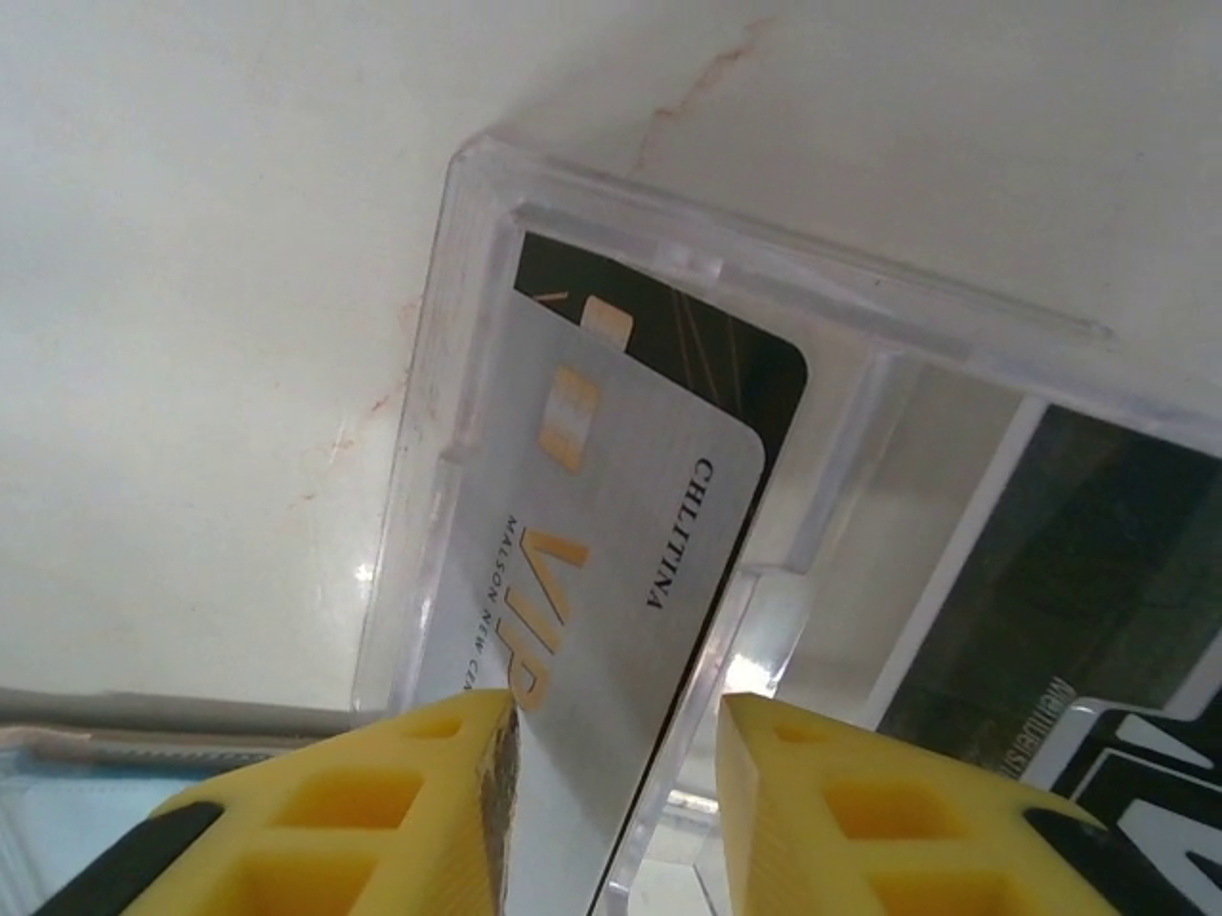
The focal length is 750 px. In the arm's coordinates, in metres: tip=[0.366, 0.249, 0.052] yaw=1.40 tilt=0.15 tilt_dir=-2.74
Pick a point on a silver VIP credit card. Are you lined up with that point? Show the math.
Silver VIP credit card: at (611, 554)
Where the gripper would land: (618, 726)
Offset right in the image ≈ -0.001 m
Offset up in the image ≈ 0.023 m
Image right, in the arm's axes = (cos(yaw), sin(yaw)) = (cos(1.40), sin(1.40)) = (0.170, 0.985)
Image up, in the arm's axes = (-sin(yaw), cos(yaw)) = (-0.985, 0.170)
Move = offset right × image right + offset up × image up = -0.001 × (0.170, 0.985) + 0.023 × (-0.985, 0.170) = (-0.023, 0.003) m
New position = tip + move = (0.366, 0.249) + (-0.023, 0.003) = (0.343, 0.252) m
Distance to move = √((-0.023)² + 0.003²) = 0.023 m
Lined up (within 0.02 m)? 0.023 ≥ 0.02, so no
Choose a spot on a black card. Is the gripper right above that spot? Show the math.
Black card: at (736, 373)
Where the gripper would land: (618, 726)
Offset right in the image ≈ 0.011 m
Offset up in the image ≈ 0.047 m
Image right, in the arm's axes = (cos(yaw), sin(yaw)) = (cos(1.40), sin(1.40)) = (0.170, 0.985)
Image up, in the arm's axes = (-sin(yaw), cos(yaw)) = (-0.985, 0.170)
Move = offset right × image right + offset up × image up = 0.011 × (0.170, 0.985) + 0.047 × (-0.985, 0.170) = (-0.044, 0.019) m
New position = tip + move = (0.366, 0.249) + (-0.044, 0.019) = (0.322, 0.268) m
Distance to move = √((-0.044)² + 0.019²) = 0.048 m
Lined up (within 0.02 m)? 0.048 ≥ 0.02, so no
